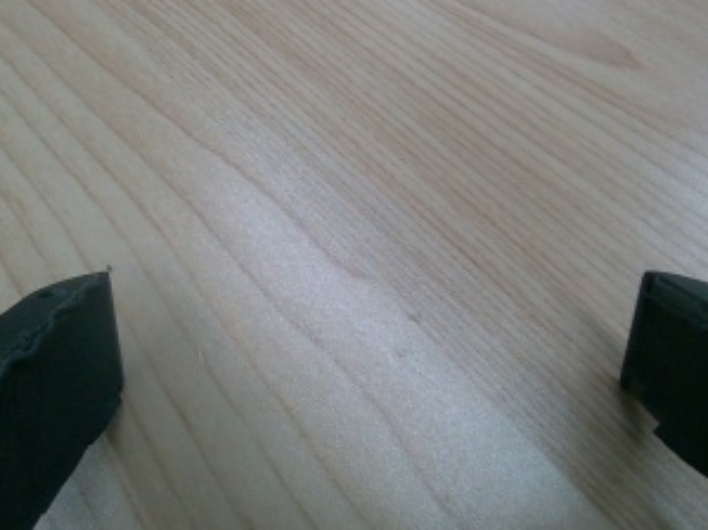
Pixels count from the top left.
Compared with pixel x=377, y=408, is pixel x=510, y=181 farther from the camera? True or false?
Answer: True
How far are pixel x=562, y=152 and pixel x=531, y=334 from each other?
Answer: About 4.6 cm
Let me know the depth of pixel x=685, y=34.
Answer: About 13.9 cm
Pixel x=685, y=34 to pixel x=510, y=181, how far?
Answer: About 7.1 cm
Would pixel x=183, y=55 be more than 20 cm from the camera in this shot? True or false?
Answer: False
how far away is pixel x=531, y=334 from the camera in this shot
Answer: About 10.1 cm
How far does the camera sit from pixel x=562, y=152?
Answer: About 12.0 cm
